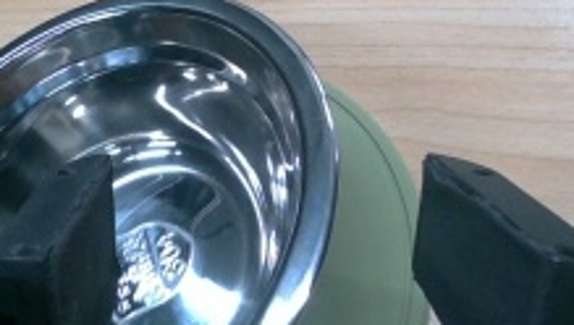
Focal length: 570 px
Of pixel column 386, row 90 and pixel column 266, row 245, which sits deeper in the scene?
Pixel column 386, row 90
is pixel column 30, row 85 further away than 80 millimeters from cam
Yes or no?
Yes
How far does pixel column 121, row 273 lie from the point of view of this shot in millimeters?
~170 millimeters
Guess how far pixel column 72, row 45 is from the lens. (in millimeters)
~180 millimeters
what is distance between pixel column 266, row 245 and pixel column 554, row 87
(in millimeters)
~91 millimeters
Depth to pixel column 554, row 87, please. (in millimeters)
~167 millimeters
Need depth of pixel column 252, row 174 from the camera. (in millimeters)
~167 millimeters
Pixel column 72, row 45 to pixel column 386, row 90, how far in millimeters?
~102 millimeters
